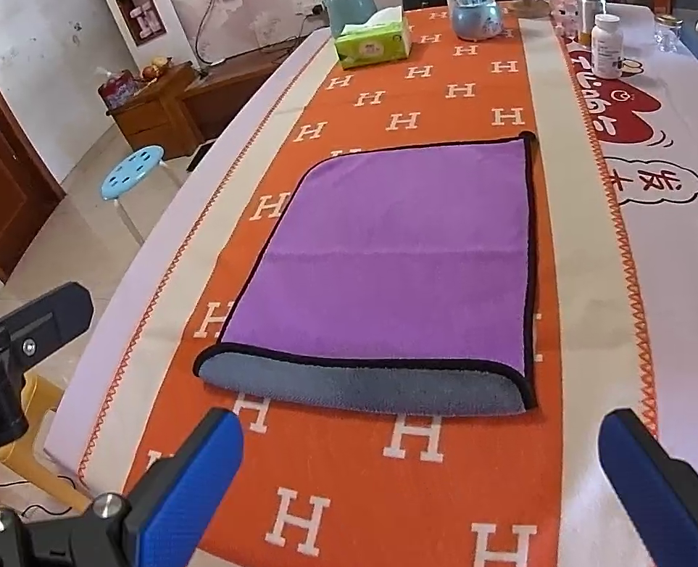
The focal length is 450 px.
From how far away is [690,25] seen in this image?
0.576 metres

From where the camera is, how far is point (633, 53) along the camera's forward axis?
0.595 m

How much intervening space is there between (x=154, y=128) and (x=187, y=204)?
2.246 m

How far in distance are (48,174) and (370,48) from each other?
322.9 cm

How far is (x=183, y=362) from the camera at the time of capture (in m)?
0.434

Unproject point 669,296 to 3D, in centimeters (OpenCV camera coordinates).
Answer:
(27.4, 1.1, 31.0)

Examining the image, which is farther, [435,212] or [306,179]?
[306,179]

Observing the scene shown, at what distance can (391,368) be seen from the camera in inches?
13.22

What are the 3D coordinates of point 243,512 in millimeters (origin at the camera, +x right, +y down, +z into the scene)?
(-90, 179, 314)

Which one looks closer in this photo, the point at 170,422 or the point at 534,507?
the point at 534,507

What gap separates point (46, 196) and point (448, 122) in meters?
3.487

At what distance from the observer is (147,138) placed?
2.546 meters

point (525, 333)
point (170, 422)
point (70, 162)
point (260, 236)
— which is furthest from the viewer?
point (70, 162)

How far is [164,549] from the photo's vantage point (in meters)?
0.075

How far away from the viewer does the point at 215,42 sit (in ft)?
8.036

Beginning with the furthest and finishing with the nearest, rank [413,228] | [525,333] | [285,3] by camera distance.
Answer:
1. [285,3]
2. [413,228]
3. [525,333]

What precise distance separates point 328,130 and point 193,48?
8.034 ft

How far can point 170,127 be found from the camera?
96.09 inches

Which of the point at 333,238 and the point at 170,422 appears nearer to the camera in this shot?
the point at 170,422

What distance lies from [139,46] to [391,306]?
9.830 feet

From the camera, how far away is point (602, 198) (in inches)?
15.80

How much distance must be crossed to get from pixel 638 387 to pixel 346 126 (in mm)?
533

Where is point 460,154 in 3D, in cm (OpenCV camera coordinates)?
(13.1, -15.6, 50.6)
